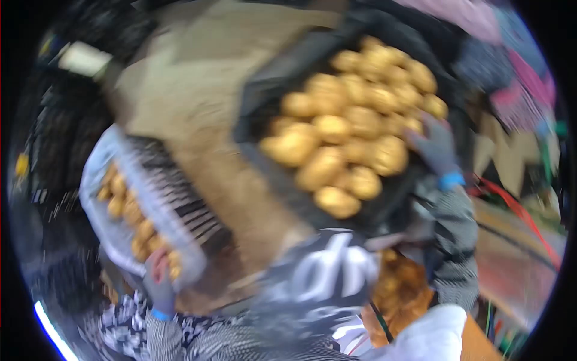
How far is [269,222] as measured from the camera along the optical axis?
2.014 ft

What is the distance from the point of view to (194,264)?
1.191 ft

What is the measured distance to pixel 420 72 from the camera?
326mm

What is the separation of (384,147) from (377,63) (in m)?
0.220

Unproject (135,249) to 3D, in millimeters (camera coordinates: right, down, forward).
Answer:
(-570, 237, 461)

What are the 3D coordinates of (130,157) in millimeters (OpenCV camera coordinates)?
(-446, -73, 360)

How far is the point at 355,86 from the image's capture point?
0.365 meters

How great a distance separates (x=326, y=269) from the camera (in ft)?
0.511

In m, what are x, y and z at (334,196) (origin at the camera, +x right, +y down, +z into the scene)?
(0.080, 0.022, 0.346)

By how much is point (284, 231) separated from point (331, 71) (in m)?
0.498

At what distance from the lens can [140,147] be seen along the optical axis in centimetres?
42.6

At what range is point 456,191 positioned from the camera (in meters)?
0.235

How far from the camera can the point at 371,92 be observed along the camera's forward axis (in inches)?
14.20

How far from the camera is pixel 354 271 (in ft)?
0.507
